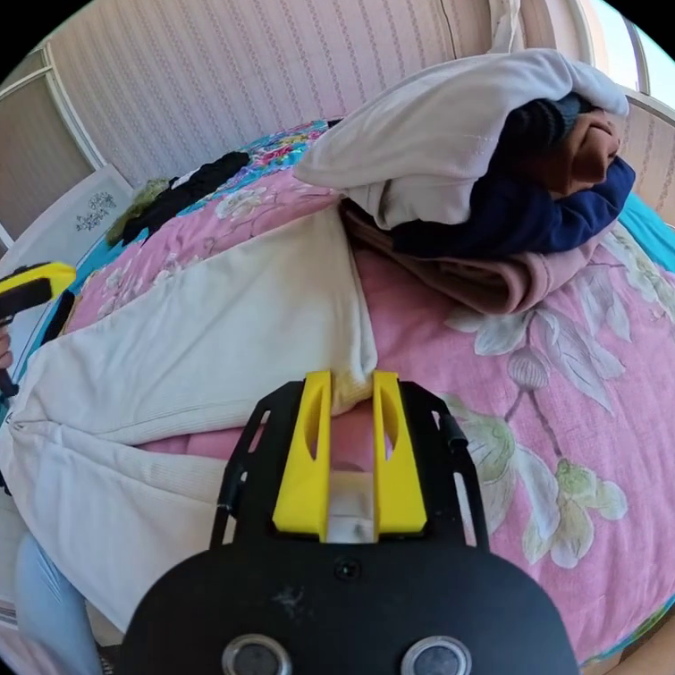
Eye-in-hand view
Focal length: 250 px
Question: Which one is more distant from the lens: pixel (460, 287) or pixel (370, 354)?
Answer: Pixel (460, 287).

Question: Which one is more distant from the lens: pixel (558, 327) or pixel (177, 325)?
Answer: Pixel (177, 325).

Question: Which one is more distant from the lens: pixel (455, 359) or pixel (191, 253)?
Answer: Pixel (191, 253).

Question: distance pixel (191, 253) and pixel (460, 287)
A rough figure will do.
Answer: 40 cm.

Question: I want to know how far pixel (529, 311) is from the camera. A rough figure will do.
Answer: 16 cm.

